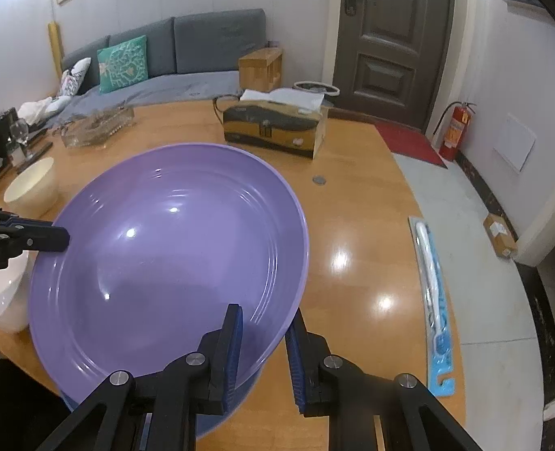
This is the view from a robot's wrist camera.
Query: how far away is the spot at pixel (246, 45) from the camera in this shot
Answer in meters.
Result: Approx. 1.273 meters.
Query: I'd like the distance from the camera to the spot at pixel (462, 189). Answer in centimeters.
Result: Approx. 129.5 centimeters.
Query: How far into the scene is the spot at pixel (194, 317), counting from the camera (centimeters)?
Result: Approx. 13.2 centimeters.
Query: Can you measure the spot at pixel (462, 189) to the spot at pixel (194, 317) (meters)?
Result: Approx. 1.748 meters.
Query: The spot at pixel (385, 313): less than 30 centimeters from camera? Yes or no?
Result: Yes.
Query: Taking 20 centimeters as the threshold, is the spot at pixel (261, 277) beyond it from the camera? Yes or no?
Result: No.
